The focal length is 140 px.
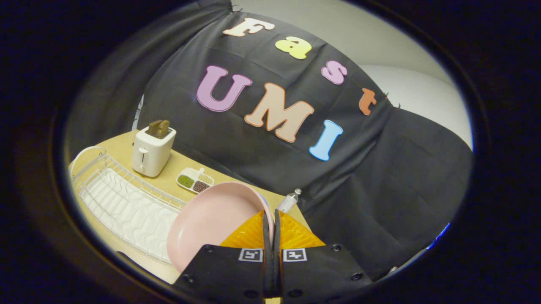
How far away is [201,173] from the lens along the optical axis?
63.1 cm

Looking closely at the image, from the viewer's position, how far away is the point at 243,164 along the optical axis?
86.1cm

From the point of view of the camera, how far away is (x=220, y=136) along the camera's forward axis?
0.78 metres

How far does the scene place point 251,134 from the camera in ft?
2.64

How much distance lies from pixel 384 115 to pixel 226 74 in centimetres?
130.8

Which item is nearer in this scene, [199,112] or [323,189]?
[199,112]

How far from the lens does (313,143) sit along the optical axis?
88.3cm

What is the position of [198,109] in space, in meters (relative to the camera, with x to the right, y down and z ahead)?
(-0.435, -0.329, 0.690)

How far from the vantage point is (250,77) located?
67.6 cm

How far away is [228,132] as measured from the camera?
776 millimetres

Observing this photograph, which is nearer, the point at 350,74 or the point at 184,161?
the point at 184,161

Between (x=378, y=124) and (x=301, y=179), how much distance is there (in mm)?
864

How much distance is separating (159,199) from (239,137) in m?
0.58

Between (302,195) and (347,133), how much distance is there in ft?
2.07

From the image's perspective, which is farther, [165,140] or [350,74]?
[350,74]

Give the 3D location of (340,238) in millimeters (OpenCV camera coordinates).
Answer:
(514, 707, 787)

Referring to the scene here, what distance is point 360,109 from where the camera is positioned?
0.85 meters

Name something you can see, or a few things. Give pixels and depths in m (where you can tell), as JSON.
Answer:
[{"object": "wooden table", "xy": [177, 168], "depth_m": 0.563}, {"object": "pink plate", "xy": [211, 223]}]
